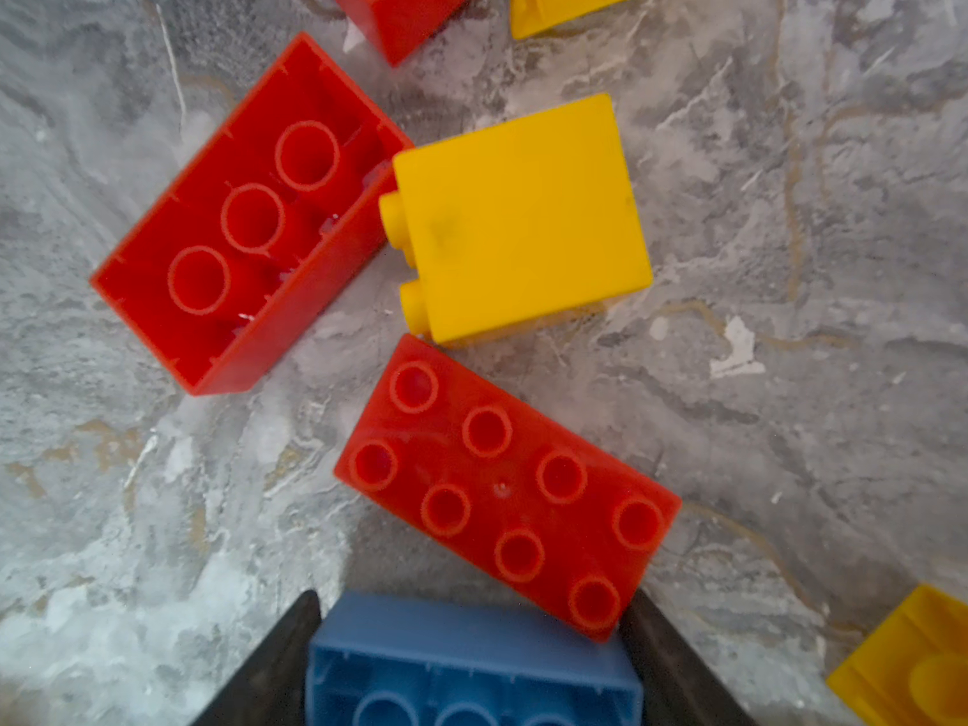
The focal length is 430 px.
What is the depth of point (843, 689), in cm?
9.5
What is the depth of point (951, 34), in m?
0.098
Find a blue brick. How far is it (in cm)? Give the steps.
Position in the image: (437, 680)
Opposite edges: (307, 675), (636, 675)
Apparent size = 636 - 307 = 329 px
Physical size ≈ 5.9 cm
Depth = focal length * physical size / apparent size = 430 * 5.9 / 329 = 7.7 cm
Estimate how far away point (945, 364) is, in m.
0.098
